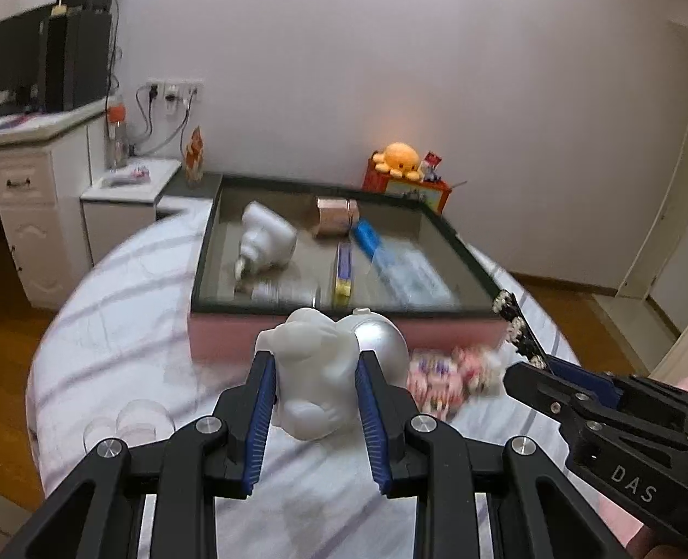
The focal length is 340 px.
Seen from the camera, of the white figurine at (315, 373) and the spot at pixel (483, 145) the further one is the spot at pixel (483, 145).
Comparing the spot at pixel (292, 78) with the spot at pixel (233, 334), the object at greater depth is the spot at pixel (292, 78).
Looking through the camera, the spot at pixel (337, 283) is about 31.1 cm away.
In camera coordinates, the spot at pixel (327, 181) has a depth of 142.8 cm.
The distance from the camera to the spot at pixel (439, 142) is 140.8 cm.
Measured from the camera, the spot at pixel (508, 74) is 123.6 cm away.
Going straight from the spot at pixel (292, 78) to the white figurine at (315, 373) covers 131.9 cm.
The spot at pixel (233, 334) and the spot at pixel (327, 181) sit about 129.6 cm from each other.
